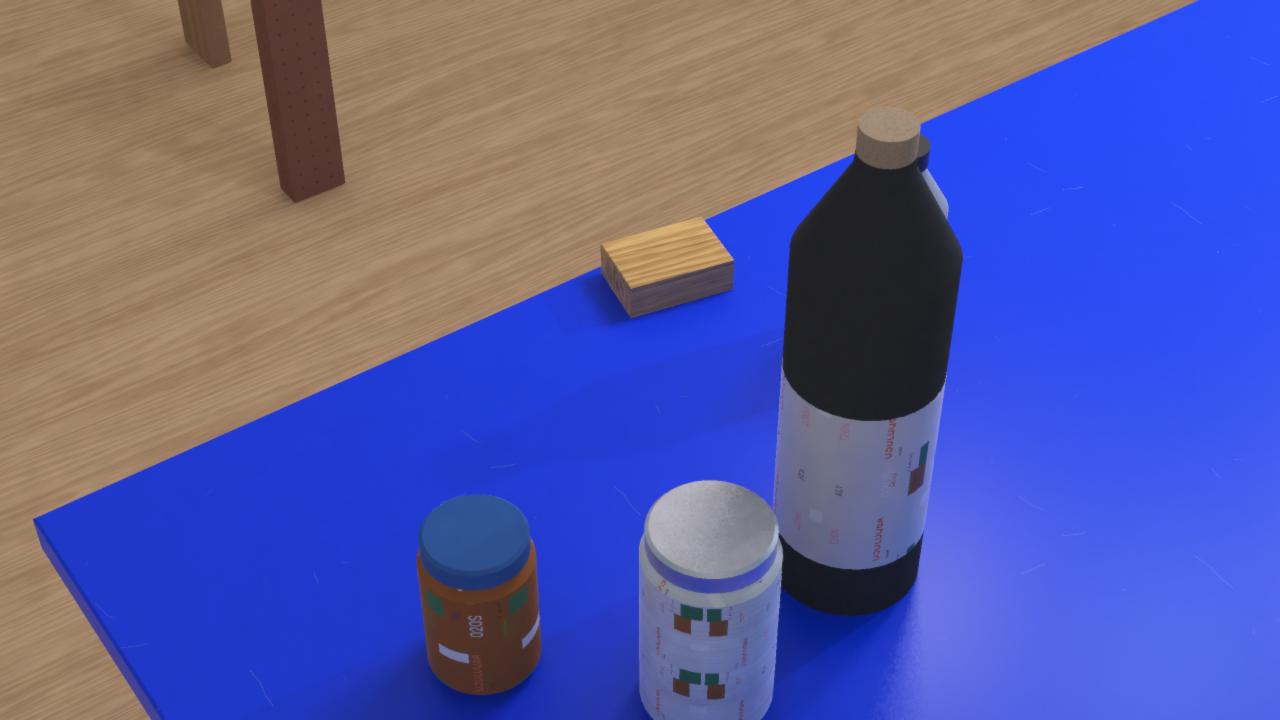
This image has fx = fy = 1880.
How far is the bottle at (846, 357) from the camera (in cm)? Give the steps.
Real size ≈ 8.6 cm
Opposite edges: (783, 349), (946, 372)
Apparent size = √((946 − 783)² + (372 − 349)²) = 165 px
Distance = focal length × real size ÷ apparent size = 1880 × 8.6 ÷ 165 = 98.0 cm
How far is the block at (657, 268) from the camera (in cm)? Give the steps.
Real size ≈ 8.3 cm
Opposite edges: (608, 283), (725, 249)
Apparent size = √((725 − 608)² + (283 − 249)²) = 122 px
Distance = focal length × real size ÷ apparent size = 1880 × 8.3 ÷ 122 = 127.9 cm
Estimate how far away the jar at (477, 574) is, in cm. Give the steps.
Real size ≈ 11.2 cm
Opposite edges: (471, 495), (487, 694)
Apparent size = √((487 − 471)² + (694 − 495)²) = 200 px
Distance = focal length × real size ÷ apparent size = 1880 × 11.2 ÷ 200 = 105.3 cm
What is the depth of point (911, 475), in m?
1.016
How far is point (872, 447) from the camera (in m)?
0.989
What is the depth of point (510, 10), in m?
2.816
